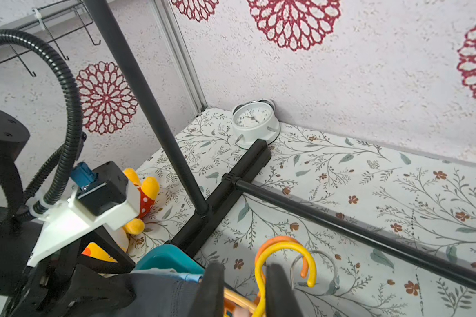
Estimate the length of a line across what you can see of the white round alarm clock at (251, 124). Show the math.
Real size ≈ 10.7 cm
Edges: (232, 129), (277, 118)
Size in the image = √((277 − 232)² + (129 − 118)²) = 46 px
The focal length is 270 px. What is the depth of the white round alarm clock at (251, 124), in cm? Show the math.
Depth = focal length × real size / size in the image = 270 × 10.7 / 46 = 62.8 cm
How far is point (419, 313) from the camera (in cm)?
32.2
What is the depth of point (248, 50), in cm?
66.5
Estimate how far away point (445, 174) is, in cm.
45.4
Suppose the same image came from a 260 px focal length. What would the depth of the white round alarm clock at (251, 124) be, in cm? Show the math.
Depth = focal length × real size / size in the image = 260 × 10.7 / 46 = 60.5 cm
